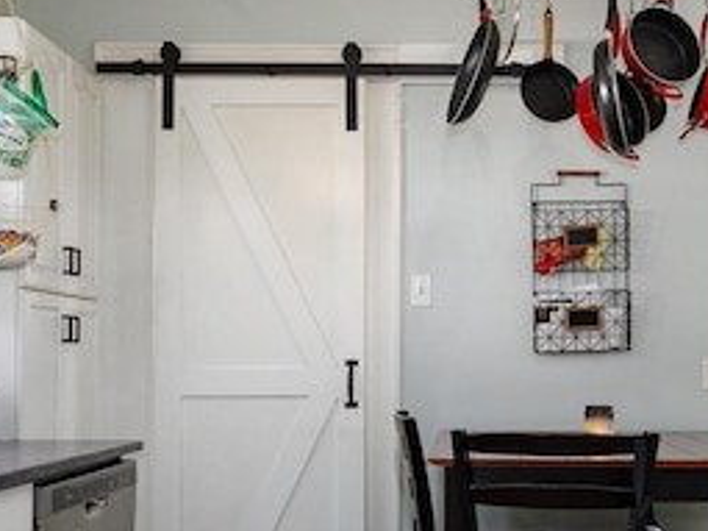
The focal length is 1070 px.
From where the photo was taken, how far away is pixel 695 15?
377 centimetres

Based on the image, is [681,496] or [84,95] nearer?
[681,496]

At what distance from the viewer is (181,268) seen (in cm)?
379

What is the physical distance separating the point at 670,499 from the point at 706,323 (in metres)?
1.28

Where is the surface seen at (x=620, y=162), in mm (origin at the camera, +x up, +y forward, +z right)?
(356, 3720, 935)

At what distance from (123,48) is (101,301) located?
89 centimetres

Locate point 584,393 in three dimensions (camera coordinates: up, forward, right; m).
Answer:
(-0.45, 3.67, 0.81)

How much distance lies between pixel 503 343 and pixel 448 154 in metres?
0.69

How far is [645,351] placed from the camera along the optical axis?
12.1ft

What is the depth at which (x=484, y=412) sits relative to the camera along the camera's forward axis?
3.70 m

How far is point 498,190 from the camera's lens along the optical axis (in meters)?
3.76

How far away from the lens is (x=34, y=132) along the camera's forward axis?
272 cm

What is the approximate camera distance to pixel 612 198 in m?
3.72

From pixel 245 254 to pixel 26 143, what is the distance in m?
1.19

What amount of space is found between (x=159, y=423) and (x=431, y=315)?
102 cm

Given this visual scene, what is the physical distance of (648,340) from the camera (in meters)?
3.68

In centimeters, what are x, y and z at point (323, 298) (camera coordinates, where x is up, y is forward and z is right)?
(-12, 374, -10)

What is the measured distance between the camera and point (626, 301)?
3.67 metres

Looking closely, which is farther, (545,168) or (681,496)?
(545,168)

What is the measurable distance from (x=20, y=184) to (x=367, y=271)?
1.21 m
